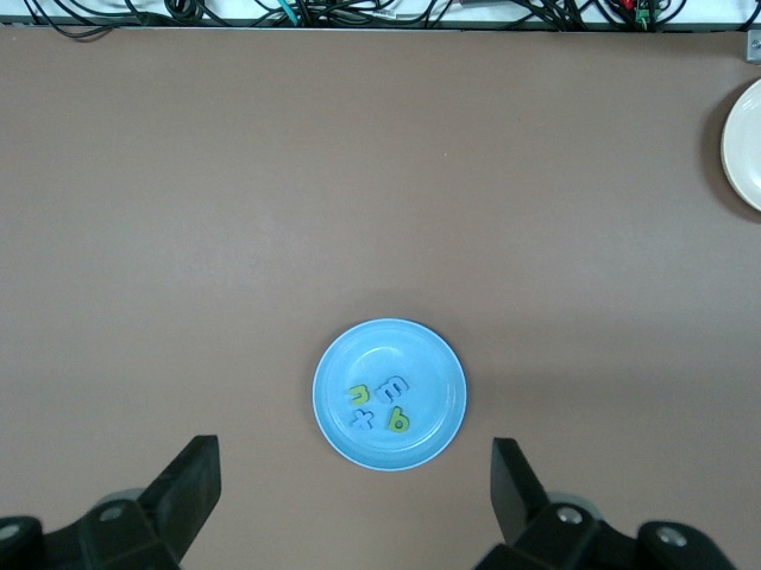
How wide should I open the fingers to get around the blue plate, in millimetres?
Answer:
Maybe 201 mm.
